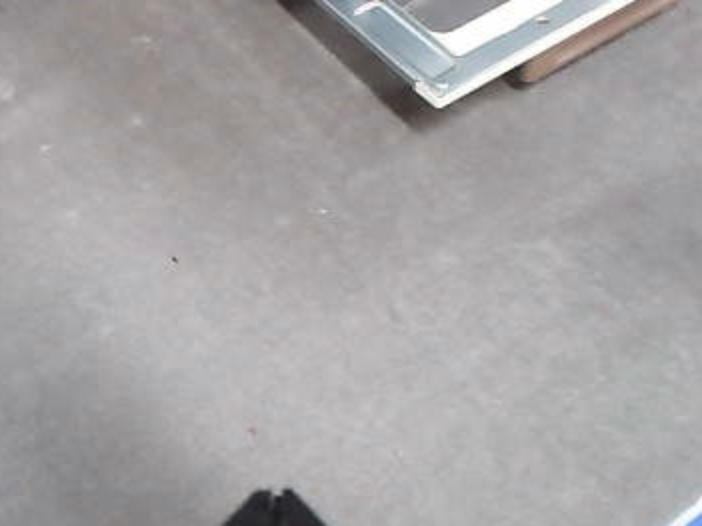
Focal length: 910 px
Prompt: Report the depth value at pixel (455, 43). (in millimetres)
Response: It's about 518 mm away.

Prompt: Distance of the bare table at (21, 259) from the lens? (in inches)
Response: Its depth is about 18.9 in.

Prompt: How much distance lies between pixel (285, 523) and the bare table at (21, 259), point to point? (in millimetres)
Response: Close to 403 mm.

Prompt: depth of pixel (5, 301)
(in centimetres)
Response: Estimated at 46.3 cm.

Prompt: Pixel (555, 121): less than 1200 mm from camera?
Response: yes

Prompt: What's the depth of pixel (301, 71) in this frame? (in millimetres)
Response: It's 568 mm away.

